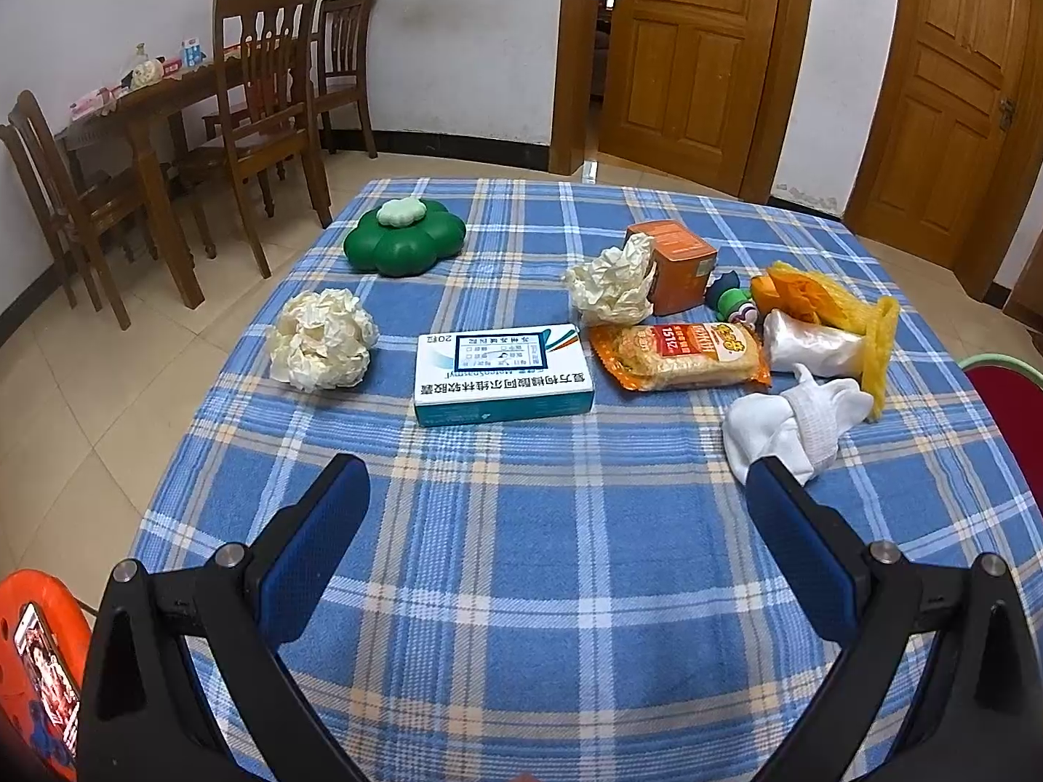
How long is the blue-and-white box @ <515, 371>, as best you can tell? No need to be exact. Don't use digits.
Nine centimetres.

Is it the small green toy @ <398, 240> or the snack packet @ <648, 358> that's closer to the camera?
The snack packet.

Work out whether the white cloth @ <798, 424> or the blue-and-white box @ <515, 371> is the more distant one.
The blue-and-white box.

